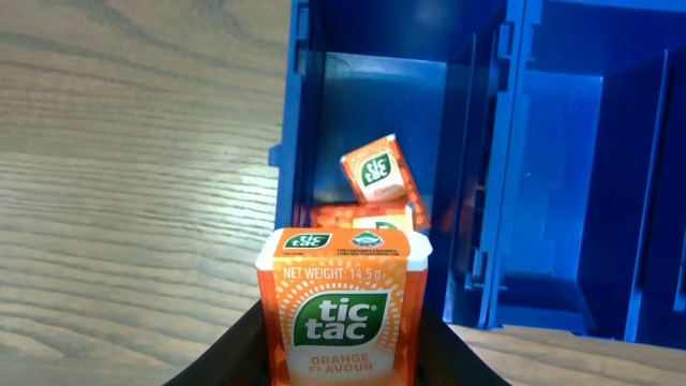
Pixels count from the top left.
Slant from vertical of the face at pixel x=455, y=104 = 1°
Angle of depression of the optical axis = 87°
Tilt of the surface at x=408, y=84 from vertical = 89°
